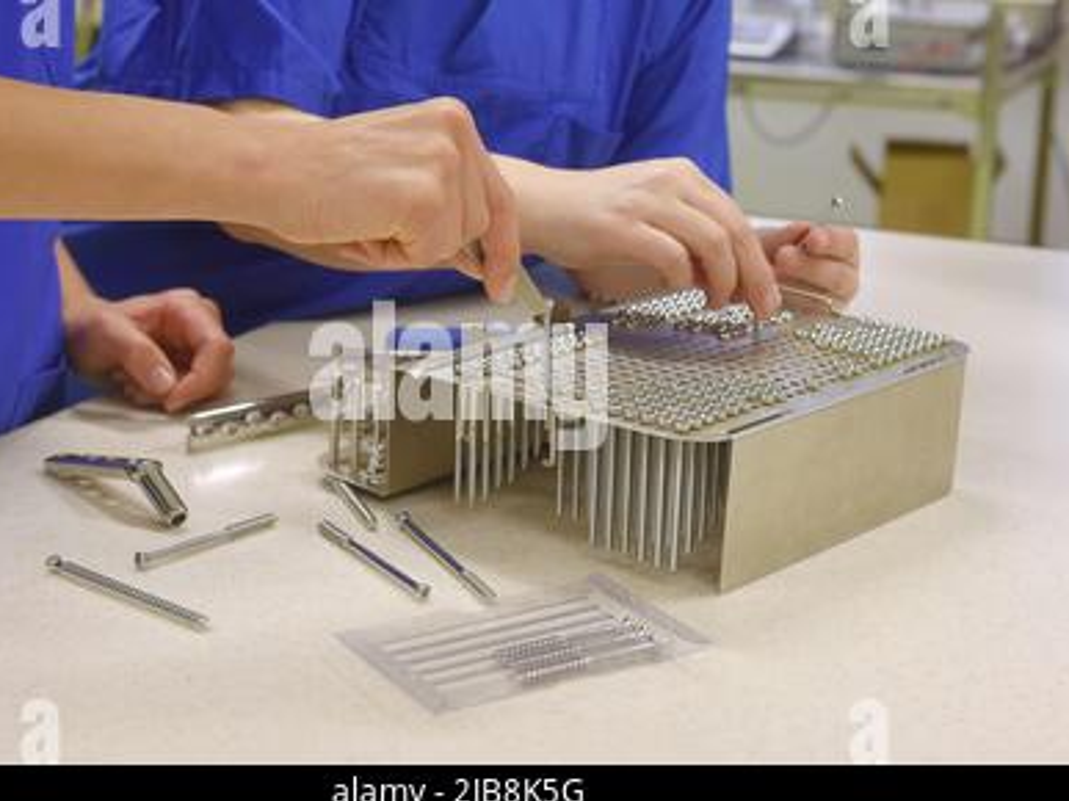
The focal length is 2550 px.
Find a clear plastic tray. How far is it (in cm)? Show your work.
Location: (523, 644)
Edges: (360, 655), (702, 636)
Apparent size = √((702 - 360)² + (655 - 636)²) = 343 px
Physical size ≈ 16.0 cm
Distance from the camera = focal length · physical size / apparent size = 2550 · 16.0 / 343 = 119.0 cm
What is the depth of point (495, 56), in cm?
170.7
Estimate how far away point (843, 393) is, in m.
1.293
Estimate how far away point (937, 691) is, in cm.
115.4
